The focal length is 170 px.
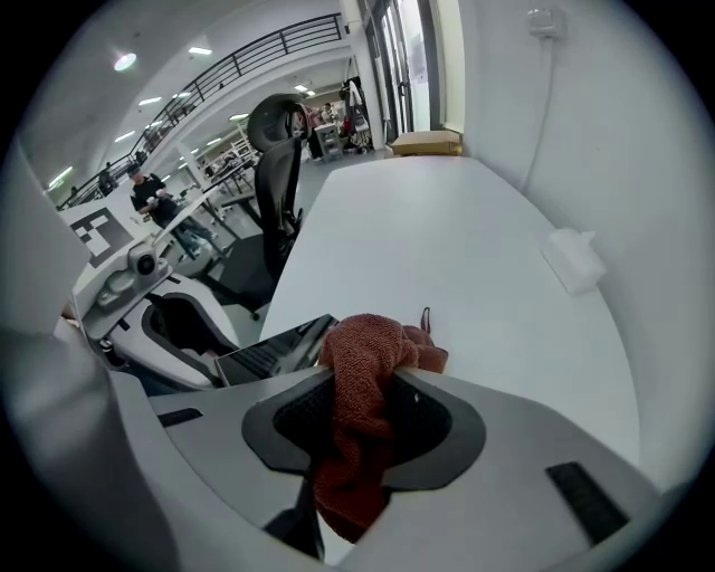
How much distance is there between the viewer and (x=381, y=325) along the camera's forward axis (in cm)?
10.3

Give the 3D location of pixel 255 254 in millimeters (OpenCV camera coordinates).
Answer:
(-642, -181, 864)

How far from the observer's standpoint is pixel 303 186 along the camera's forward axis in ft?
8.611

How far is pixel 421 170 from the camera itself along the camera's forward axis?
1.571 ft

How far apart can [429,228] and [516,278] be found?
0.172 meters

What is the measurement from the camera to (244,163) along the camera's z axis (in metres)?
2.415

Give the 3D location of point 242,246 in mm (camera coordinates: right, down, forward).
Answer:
(-807, -256, 945)

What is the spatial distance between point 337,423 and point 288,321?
0.179 m

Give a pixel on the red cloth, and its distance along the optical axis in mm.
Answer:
(373,335), 99 mm

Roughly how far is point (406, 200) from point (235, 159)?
159.34 inches

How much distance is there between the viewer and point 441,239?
27.5cm

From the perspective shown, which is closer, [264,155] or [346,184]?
[264,155]

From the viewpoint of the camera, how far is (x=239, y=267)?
0.824 m

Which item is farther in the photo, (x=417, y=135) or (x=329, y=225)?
(x=417, y=135)

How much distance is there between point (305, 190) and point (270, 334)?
2909 millimetres

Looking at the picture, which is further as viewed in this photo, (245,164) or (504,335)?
(245,164)

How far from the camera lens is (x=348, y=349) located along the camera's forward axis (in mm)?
94

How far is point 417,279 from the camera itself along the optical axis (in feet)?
0.769
